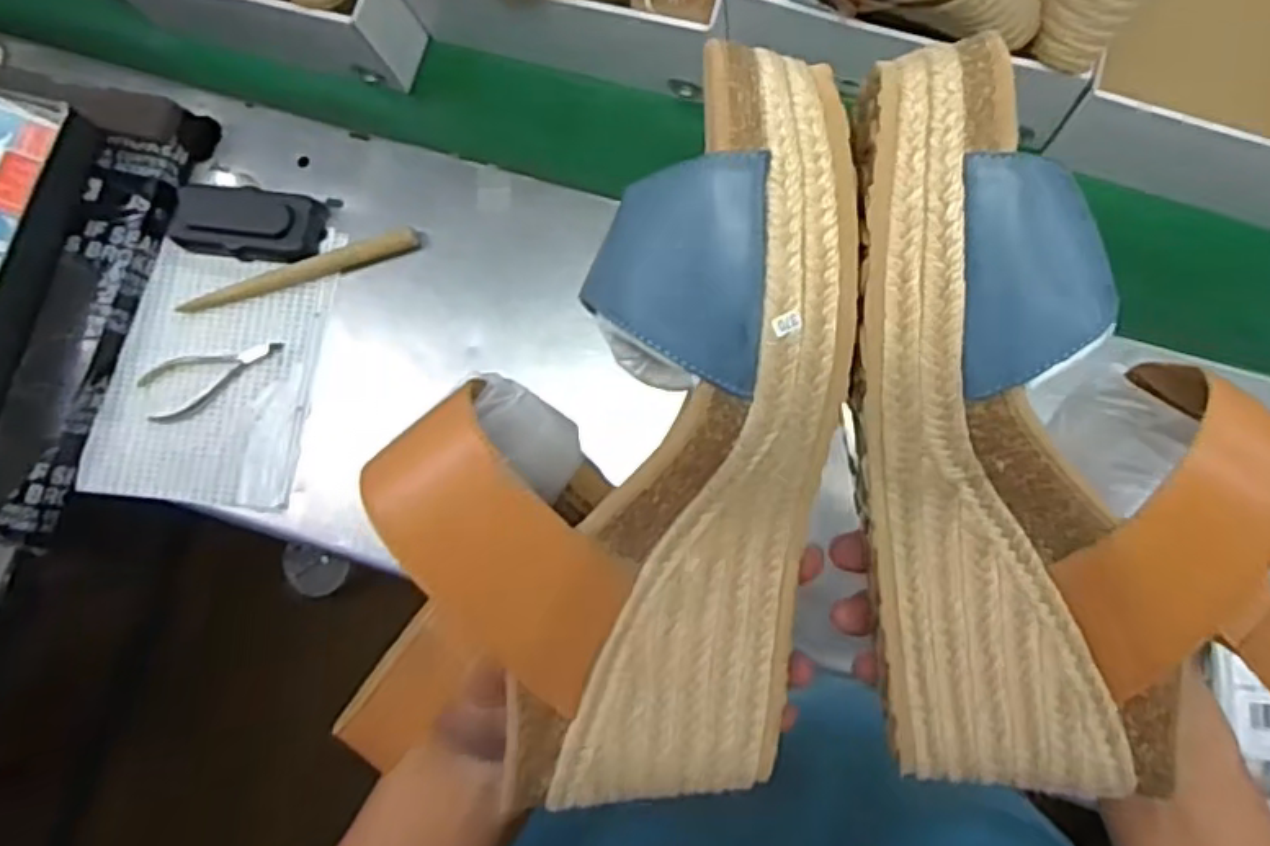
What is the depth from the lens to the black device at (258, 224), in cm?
65.1
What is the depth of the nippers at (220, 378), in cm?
64.1
